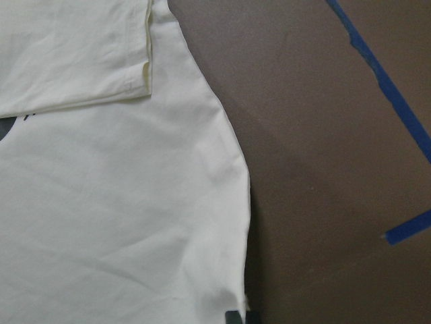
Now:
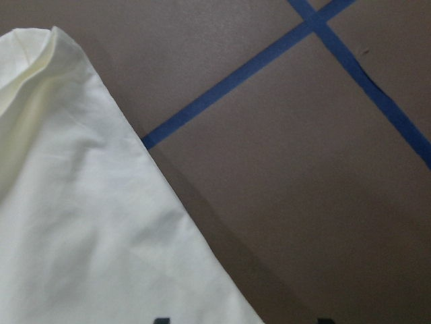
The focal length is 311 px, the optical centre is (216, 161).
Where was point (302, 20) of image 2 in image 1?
out of view
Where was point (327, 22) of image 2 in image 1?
out of view
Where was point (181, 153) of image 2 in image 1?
out of view
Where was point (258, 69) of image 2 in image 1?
out of view
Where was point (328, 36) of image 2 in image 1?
out of view
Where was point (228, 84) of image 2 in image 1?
out of view
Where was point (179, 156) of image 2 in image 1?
out of view
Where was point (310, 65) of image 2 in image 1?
out of view
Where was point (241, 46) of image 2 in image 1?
out of view
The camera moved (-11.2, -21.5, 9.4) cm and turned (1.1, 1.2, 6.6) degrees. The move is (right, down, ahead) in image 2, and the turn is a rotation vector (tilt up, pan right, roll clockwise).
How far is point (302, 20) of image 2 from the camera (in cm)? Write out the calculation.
Match in image 1: out of view, so can't triangulate
Depth ≈ 21.0 cm
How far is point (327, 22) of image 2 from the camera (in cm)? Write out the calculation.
Match in image 1: out of view, so can't triangulate
Depth ≈ 20.7 cm
